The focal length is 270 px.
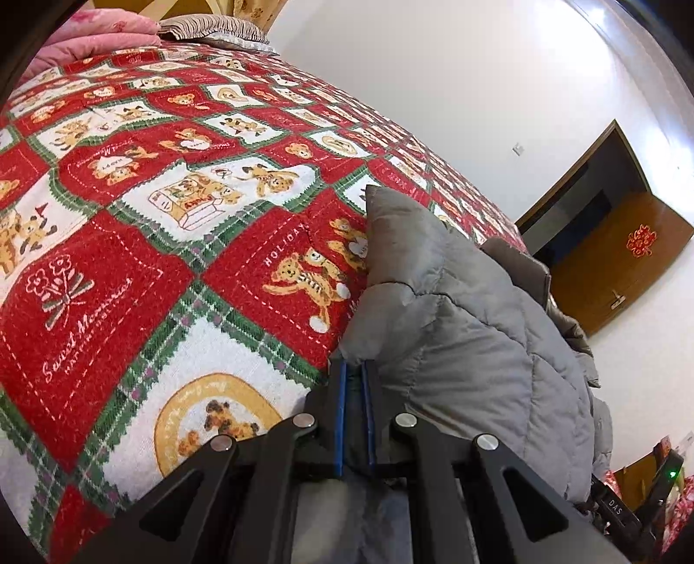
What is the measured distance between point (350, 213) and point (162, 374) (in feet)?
0.597

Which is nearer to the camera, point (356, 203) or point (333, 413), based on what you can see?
point (333, 413)

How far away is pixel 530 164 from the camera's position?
1.452m

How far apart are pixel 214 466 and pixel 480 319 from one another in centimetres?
13.5

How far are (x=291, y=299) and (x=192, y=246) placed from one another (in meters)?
0.056

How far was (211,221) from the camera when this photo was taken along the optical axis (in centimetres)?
13.1

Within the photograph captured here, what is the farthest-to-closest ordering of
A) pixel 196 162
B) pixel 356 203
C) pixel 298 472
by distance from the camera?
1. pixel 356 203
2. pixel 196 162
3. pixel 298 472

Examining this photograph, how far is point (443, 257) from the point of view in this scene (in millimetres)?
157

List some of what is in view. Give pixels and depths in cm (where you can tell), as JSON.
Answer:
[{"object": "striped pillow", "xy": [213, 27]}, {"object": "grey puffer jacket", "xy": [469, 329], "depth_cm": 12.4}]

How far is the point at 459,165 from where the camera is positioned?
1.621 metres

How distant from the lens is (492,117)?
1.331 meters

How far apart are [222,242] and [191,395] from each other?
7.9 cm

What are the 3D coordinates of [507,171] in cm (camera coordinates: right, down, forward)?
(114.4, -92.5, 154.2)

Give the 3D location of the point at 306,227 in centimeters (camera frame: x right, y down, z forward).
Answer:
(-2.7, -4.7, 17.0)

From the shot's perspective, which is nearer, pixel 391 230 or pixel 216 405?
pixel 216 405

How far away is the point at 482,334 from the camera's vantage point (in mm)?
124

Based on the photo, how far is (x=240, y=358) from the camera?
9.6 cm

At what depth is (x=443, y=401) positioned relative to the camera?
10.1cm
